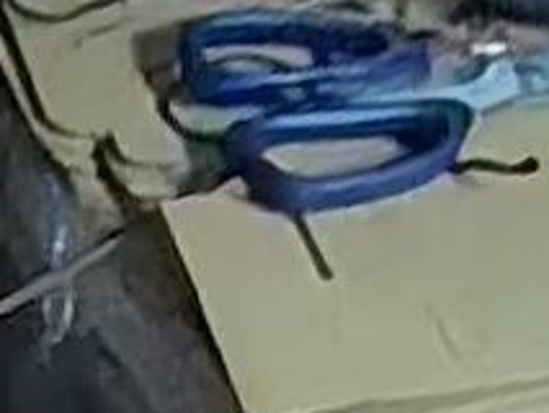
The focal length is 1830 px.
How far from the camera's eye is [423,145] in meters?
0.535

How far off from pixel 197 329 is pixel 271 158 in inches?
2.13

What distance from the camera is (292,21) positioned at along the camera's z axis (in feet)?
1.852

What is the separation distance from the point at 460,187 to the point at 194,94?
82mm

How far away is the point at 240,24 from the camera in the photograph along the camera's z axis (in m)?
0.562

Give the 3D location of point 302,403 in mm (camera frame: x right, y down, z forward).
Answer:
(7, 50, 462)

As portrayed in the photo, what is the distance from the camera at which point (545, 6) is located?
1.947 ft

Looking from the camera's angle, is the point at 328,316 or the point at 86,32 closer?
the point at 328,316

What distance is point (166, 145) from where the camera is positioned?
524mm

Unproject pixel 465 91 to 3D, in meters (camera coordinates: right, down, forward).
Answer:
(0.057, -0.034, 0.558)

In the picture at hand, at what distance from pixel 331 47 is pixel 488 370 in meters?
0.125

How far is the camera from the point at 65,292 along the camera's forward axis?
0.517m

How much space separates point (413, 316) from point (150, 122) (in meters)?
0.099

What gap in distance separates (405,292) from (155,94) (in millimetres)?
101

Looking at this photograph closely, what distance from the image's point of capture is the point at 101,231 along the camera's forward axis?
0.519 meters

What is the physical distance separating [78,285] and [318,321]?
0.073m

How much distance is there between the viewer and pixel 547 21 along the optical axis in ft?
1.952

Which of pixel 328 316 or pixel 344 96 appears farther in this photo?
pixel 344 96

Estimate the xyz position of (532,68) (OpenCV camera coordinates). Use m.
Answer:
(0.080, -0.043, 0.578)

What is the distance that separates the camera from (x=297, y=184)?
0.521 m
